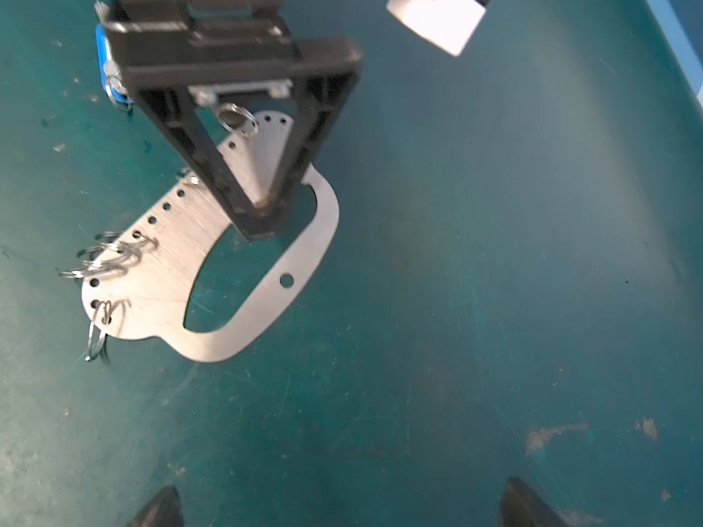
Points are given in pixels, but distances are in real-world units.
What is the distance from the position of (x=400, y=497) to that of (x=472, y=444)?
0.054 meters

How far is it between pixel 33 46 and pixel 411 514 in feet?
0.986

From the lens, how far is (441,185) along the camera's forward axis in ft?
0.950

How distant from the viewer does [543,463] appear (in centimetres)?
26.5

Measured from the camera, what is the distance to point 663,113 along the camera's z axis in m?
0.421

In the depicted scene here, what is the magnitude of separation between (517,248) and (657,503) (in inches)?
7.27

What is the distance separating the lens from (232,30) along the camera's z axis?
117mm

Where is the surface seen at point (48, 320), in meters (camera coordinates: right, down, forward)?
(-0.136, 0.024, 0.181)

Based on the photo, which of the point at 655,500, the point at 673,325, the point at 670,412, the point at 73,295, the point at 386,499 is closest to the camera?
the point at 73,295

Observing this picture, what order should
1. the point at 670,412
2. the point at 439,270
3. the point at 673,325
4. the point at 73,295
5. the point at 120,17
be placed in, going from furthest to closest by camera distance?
the point at 673,325 → the point at 670,412 → the point at 439,270 → the point at 73,295 → the point at 120,17

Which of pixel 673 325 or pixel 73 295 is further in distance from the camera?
pixel 673 325

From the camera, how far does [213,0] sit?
4.35 inches

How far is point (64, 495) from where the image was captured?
0.551ft

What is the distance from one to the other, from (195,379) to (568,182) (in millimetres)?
307

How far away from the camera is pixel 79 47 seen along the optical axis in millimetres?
215

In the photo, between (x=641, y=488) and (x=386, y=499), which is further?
(x=641, y=488)

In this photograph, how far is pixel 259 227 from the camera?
0.166 m

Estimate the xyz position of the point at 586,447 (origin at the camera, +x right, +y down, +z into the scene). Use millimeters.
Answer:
(153, 112, 281)

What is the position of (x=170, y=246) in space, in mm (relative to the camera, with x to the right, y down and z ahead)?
(-92, -9, 209)

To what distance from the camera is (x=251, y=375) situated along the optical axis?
209 millimetres

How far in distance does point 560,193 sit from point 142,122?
0.975 ft

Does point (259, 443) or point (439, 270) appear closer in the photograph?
point (259, 443)

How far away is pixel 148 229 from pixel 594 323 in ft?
0.991
